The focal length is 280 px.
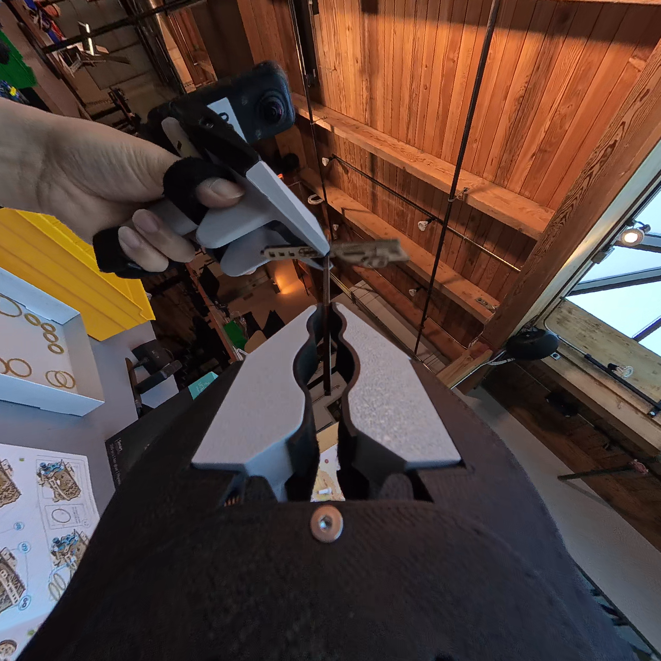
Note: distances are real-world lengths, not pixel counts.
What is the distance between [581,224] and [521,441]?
3.04 m

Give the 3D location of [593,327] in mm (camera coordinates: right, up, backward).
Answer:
(2791, 31, -2949)

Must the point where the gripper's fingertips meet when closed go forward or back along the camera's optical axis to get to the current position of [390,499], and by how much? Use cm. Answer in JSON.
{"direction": "back", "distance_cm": 9.6}

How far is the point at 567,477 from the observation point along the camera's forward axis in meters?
3.17

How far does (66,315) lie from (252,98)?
46.6cm

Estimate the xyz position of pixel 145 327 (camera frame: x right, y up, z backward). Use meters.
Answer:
(-0.525, 0.009, -0.785)

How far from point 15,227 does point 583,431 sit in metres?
4.66

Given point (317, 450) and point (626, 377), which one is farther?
point (626, 377)

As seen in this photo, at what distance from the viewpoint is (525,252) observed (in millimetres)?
2637

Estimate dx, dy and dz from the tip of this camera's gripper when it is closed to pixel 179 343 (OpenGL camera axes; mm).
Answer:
(-1815, -168, -3176)

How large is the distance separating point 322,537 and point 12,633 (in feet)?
1.07

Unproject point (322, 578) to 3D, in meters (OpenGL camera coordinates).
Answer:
(-0.001, -0.039, -0.044)

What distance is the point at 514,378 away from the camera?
3745 mm

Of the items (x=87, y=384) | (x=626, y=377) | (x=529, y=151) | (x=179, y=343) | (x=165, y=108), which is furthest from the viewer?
(x=179, y=343)

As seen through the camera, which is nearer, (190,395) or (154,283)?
(190,395)

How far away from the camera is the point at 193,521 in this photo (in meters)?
0.05

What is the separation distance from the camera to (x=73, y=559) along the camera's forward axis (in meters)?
0.26

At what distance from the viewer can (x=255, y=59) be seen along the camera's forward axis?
3.96m

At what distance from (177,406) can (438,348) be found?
4.59 metres

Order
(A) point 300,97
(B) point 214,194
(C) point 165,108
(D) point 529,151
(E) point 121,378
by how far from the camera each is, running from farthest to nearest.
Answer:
(A) point 300,97 > (D) point 529,151 > (E) point 121,378 > (C) point 165,108 > (B) point 214,194

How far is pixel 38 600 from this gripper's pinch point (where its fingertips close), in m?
0.33

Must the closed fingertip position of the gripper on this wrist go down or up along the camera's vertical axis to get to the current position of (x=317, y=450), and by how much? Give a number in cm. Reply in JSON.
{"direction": "down", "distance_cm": 21.4}

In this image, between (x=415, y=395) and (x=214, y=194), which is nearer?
(x=415, y=395)

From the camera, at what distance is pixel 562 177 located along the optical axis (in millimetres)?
2076

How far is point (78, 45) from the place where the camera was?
324.0 cm

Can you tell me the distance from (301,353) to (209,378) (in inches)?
14.46

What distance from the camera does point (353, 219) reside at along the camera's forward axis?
14.615 ft
